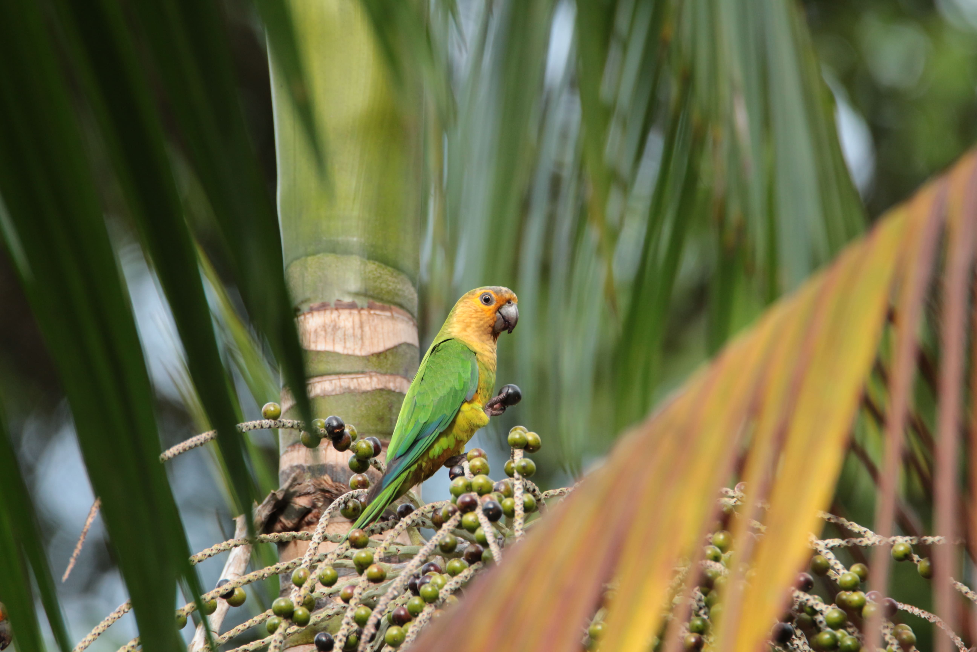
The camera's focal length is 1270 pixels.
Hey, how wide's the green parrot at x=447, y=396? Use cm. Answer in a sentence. Width-wise, the green parrot at x=447, y=396 comes in at 7.6 cm.
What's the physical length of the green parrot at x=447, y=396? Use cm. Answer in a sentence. The longest visible dimension of the green parrot at x=447, y=396 is 23.5 cm.
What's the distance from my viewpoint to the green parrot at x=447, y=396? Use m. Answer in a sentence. Measured from the camera, the green parrot at x=447, y=396 is 1.056 m away.
